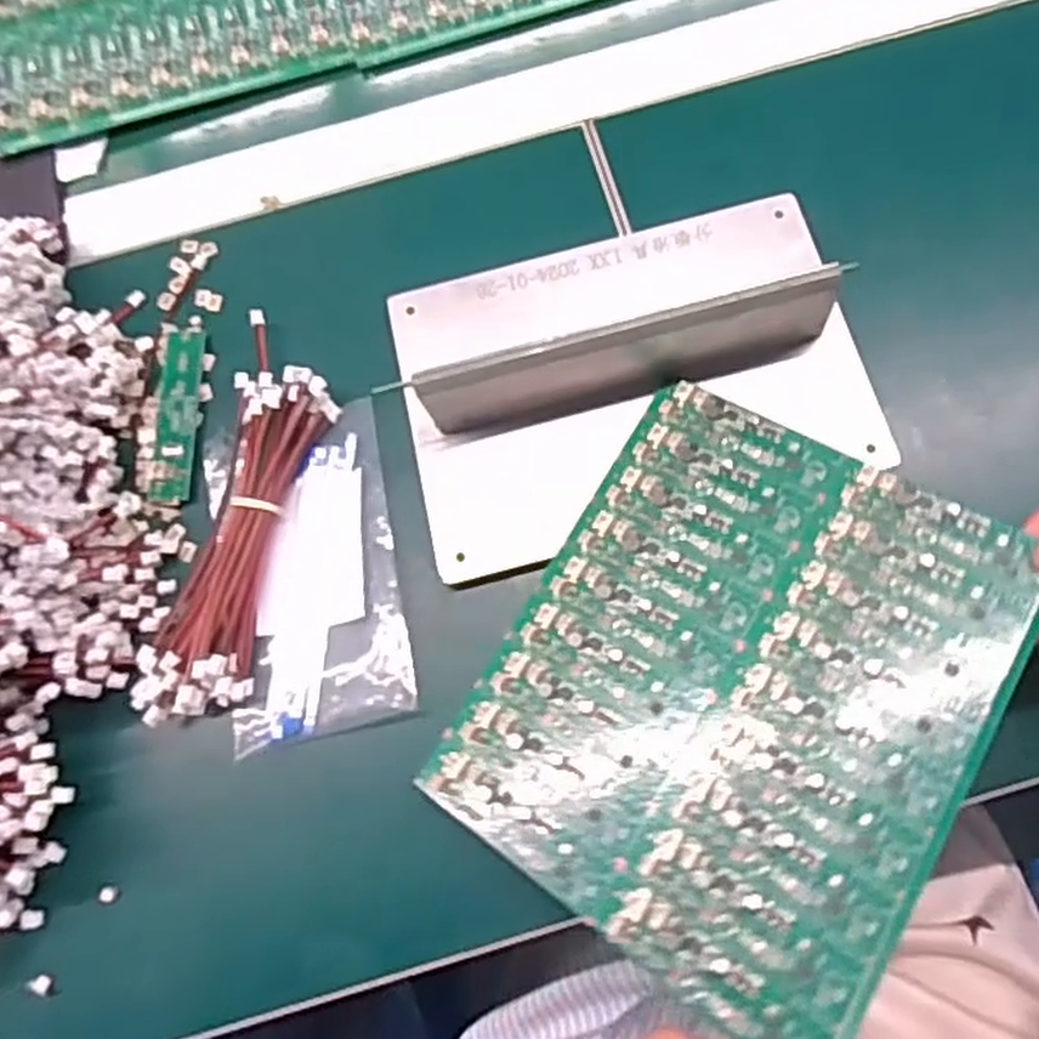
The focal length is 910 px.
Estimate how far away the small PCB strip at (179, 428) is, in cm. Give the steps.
Opposite edges: (184, 328), (170, 508)
Real span ≈ 8.5 cm
Span in the image = sqrt((184 - 170)^2 + (508 - 328)^2) = 181 px
Depth = focal length * real span / span in the image = 910 * 8.5 / 181 = 42.7 cm
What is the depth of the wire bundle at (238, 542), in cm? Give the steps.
Opposite edges: (265, 322), (138, 712)
Real span ≈ 18.1 cm
Span in the image = sqrt((265 - 138)^2 + (712 - 322)^2) = 410 px
Depth = focal length * real span / span in the image = 910 * 18.1 / 410 = 40.2 cm
